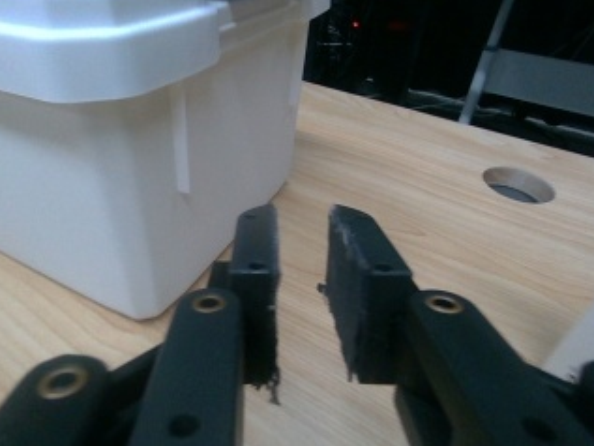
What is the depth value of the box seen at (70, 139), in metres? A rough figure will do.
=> 0.13
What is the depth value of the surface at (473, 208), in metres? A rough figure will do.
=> 0.29
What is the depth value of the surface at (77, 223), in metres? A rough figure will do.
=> 0.16
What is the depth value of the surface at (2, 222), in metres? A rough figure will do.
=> 0.19
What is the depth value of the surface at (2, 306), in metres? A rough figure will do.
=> 0.19
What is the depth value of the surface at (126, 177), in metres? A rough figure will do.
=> 0.14
